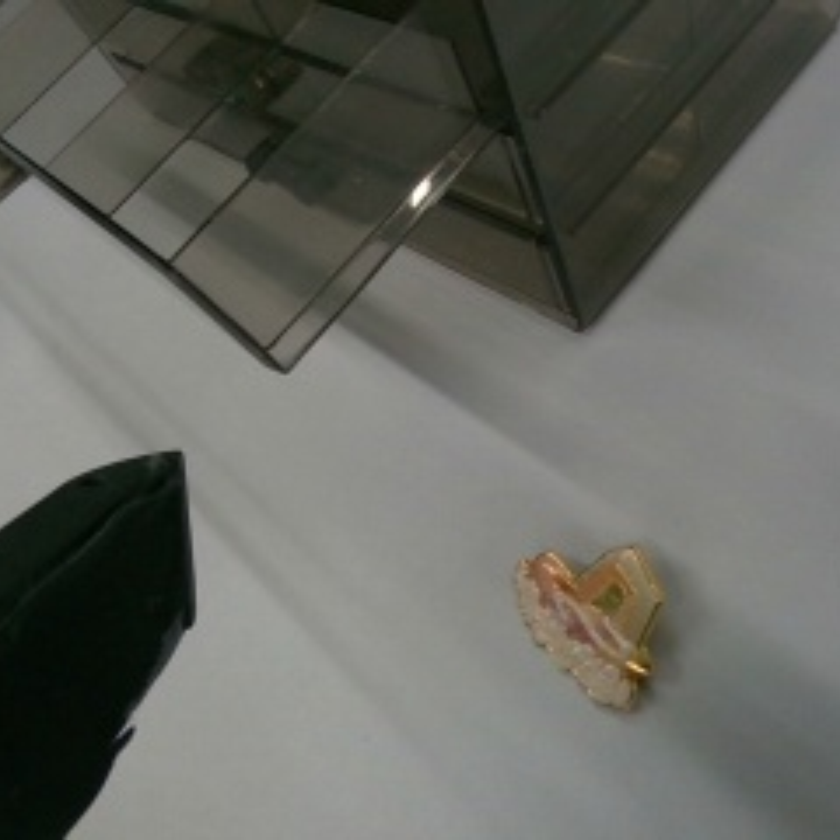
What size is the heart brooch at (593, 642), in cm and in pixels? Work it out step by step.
Real span ~ 2.7 cm
Endpoints: (588, 568), (598, 700)
Span in the image = sqrt((598 - 588)**2 + (700 - 568)**2) = 132 px
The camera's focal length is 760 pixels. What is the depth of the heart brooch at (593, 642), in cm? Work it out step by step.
Distance from the camera = focal length * real span / span in the image = 760 * 2.7 / 132 = 15.5 cm
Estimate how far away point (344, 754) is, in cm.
17.2
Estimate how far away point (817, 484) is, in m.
0.17
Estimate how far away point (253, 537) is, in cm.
20.9
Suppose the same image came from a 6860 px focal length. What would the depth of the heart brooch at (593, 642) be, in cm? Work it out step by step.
Distance from the camera = focal length * real span / span in the image = 6860 * 2.7 / 132 = 140.3 cm
